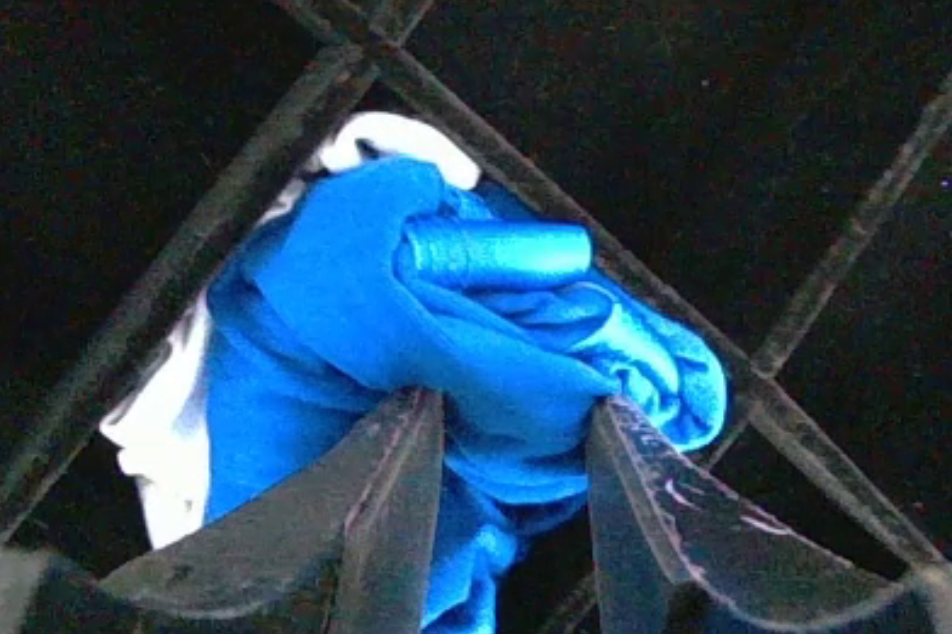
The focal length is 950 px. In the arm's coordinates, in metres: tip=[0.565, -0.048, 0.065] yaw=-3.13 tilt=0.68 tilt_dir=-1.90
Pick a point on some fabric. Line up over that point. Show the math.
Fabric: at (399, 280)
Spot straight below the gripper: (506, 401)
Gap right in the image ≈ -0.019 m
Gap up in the image ≈ 0.024 m
Image right, in the arm's axes = (cos(yaw), sin(yaw)) = (cos(-3.13), sin(-3.13)) = (-1.000, -0.012)
Image up, in the arm's axes = (-sin(yaw), cos(yaw)) = (0.012, -1.000)
Move = gap right * image right + gap up * image up = -0.019 * (-1.000, -0.012) + 0.024 * (0.012, -1.000) = (0.019, -0.024) m
Goal = tip + move = (0.565, -0.048) + (0.019, -0.024) = (0.584, -0.072) m
Length of the move = sqrt(0.019^2 + (-0.024)^2) = 0.031 m
Lined up before moving (within 0.02 m)? 0.031 >= 0.02, so no
